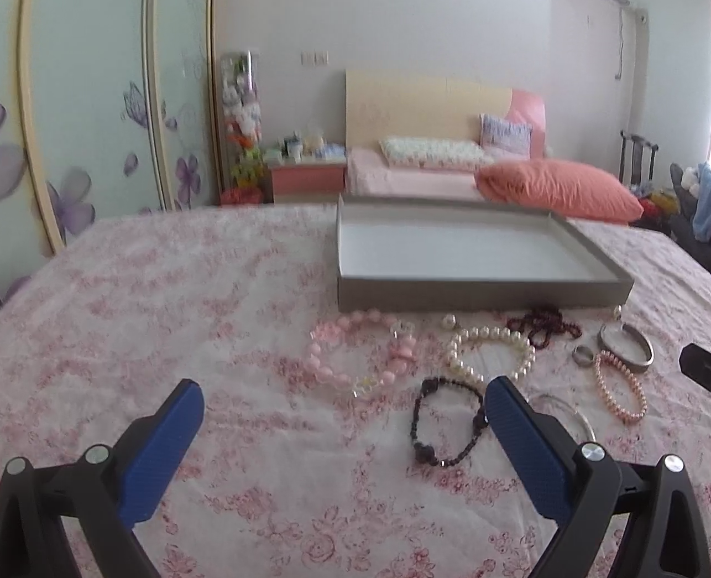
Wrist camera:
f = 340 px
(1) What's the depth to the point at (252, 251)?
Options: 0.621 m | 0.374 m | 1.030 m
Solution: 0.374 m
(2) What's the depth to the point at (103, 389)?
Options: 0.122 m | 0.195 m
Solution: 0.195 m
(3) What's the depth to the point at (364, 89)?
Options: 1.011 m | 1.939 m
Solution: 1.939 m
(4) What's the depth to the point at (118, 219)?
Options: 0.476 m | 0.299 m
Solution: 0.476 m
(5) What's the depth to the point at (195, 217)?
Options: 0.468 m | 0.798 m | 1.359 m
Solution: 0.468 m
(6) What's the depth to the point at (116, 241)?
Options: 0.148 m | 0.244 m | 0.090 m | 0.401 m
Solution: 0.401 m
